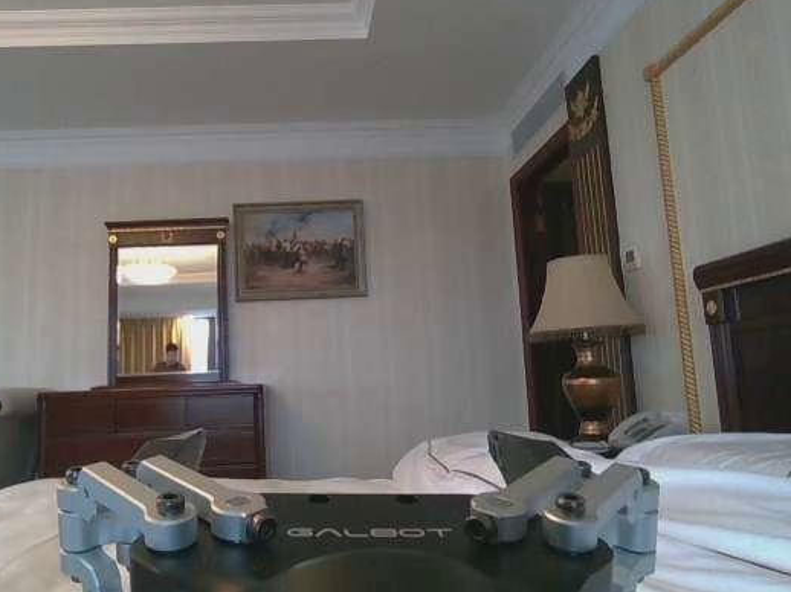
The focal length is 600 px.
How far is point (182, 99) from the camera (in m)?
3.187
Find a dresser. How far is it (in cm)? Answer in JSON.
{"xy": [101, 423], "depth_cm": 291.7}
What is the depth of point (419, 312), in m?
3.455
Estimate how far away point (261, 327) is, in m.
3.421
